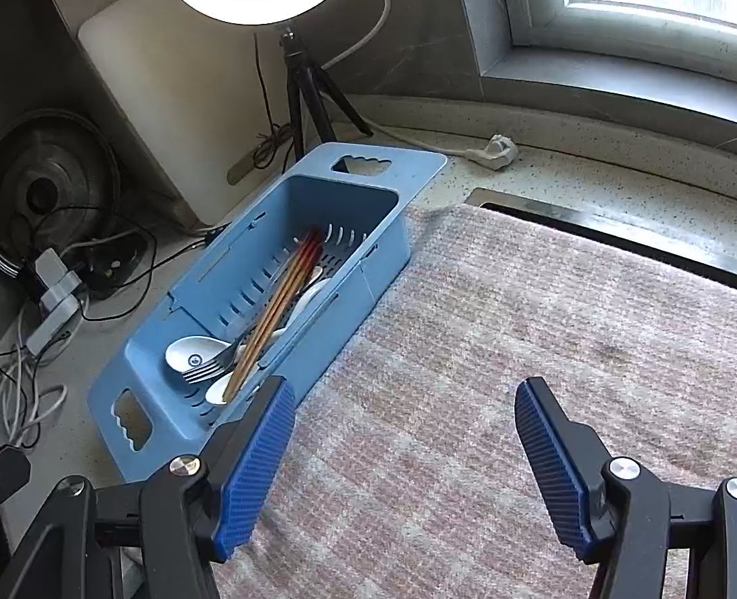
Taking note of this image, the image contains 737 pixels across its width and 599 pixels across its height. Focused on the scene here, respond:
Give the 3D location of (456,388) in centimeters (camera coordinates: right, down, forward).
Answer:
(6.0, 6.1, 28.2)

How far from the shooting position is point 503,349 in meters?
0.287

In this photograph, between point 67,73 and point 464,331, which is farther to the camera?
point 67,73

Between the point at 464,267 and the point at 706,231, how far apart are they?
0.252 meters

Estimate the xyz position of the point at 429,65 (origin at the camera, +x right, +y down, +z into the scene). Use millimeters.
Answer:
(73, -296, 473)

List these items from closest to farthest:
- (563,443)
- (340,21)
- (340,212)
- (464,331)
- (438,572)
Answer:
(563,443) < (438,572) < (464,331) < (340,212) < (340,21)

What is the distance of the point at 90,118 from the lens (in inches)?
22.57

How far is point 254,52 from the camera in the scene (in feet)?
1.724

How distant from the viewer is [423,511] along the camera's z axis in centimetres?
23.7

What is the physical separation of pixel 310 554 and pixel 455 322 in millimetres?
197

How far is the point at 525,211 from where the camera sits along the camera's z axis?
15.76 inches

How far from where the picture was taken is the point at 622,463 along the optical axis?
70 mm

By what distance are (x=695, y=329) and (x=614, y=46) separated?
37.3 centimetres

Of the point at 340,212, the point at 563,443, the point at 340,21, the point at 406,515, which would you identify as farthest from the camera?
the point at 340,21

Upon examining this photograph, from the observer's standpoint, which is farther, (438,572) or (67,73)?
(67,73)

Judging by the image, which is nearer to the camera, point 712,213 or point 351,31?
point 712,213

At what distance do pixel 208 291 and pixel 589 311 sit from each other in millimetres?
351

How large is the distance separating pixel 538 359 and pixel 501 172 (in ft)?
0.862

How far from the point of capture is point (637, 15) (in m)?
0.335

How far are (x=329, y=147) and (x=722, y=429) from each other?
1.493 feet

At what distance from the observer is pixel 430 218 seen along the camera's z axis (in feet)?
1.344

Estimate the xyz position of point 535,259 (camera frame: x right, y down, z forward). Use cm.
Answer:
(13.5, -3.1, 32.3)

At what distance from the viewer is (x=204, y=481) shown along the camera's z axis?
75 mm
